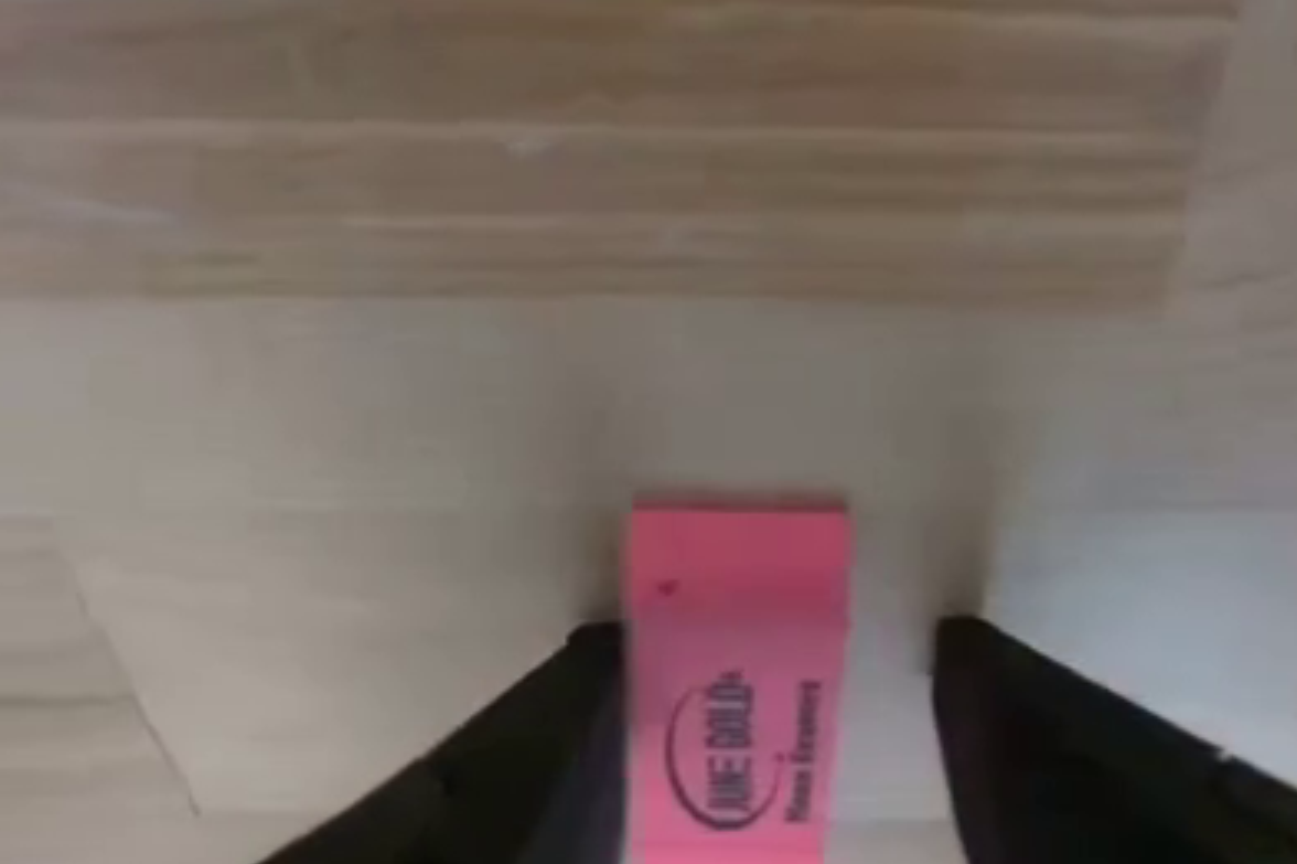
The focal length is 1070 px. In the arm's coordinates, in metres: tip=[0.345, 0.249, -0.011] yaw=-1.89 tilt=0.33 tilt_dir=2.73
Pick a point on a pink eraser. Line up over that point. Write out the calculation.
Pink eraser: at (739, 673)
Spot straight below the gripper: (779, 661)
Offset right in the image ≈ -0.003 m
Offset up in the image ≈ 0.007 m
Image right, in the arm's axes = (cos(yaw), sin(yaw)) = (cos(-1.89), sin(-1.89)) = (-0.314, -0.949)
Image up, in the arm's axes = (-sin(yaw), cos(yaw)) = (0.949, -0.314)
Move = offset right × image right + offset up × image up = -0.003 × (-0.314, -0.949) + 0.007 × (0.949, -0.314) = (0.008, 0.001) m
Goal = tip + move = (0.345, 0.249) + (0.008, 0.001) = (0.353, 0.250) m
Length of the move = √(0.008² + 0.001²) = 0.008 m
Lined up already (within 0.02 m)? 0.008 < 0.02, so yes
